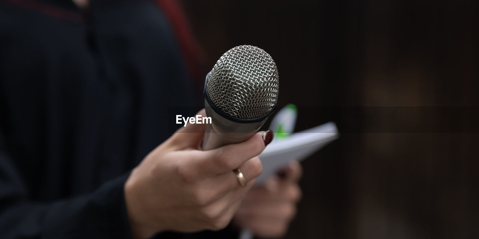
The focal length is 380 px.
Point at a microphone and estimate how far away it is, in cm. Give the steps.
Pixel: (239, 95)
Edge pixels: (218, 147), (258, 47)
Size in the image = √((258 - 218)² + (147 - 47)²) = 108 px
Real size ≈ 7.3 cm
Depth = focal length · real size / size in the image = 380 · 7.3 / 108 = 25.7 cm
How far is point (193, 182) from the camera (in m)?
0.326
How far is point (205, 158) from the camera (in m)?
0.301
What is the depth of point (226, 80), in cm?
25.2
